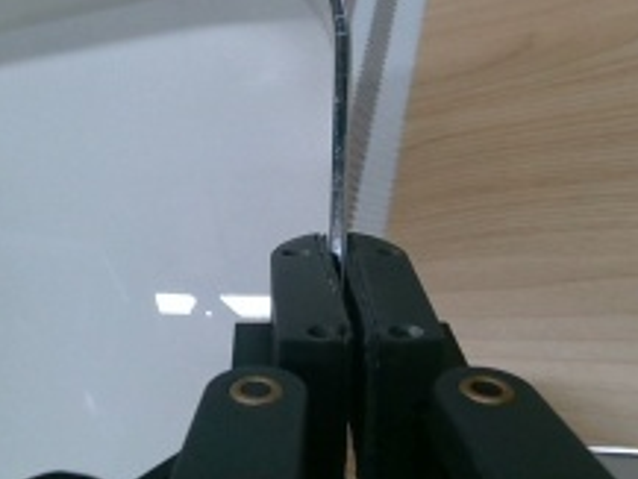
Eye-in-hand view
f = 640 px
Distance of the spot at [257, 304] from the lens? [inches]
The camera is 5 in from the spot at [257, 304].

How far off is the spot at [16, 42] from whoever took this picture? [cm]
Estimated at 16 cm.

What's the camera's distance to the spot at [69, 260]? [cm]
Depth: 16 cm.

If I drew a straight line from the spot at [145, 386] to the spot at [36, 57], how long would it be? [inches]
Looks like 4 in.

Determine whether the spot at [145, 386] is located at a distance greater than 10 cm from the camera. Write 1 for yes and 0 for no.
1

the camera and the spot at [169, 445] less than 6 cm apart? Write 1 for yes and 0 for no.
0

